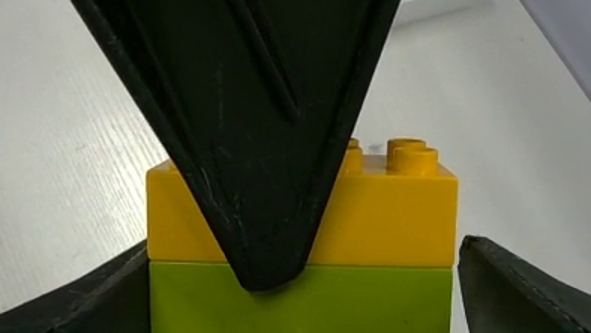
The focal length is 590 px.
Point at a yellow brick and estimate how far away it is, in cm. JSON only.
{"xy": [392, 206], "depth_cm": 12.1}
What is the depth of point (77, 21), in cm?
39.8
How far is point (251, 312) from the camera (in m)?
0.125
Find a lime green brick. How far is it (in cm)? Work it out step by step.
Location: (342, 309)
Opposite edges: (152, 304), (451, 311)
Span in pixels = √((451 - 152)² + (311 - 304)²) = 299 px
Actual span ≈ 6.3 cm
Depth = focal length · actual span / span in pixels = 590 · 6.3 / 299 = 12.4 cm
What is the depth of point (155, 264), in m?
0.124
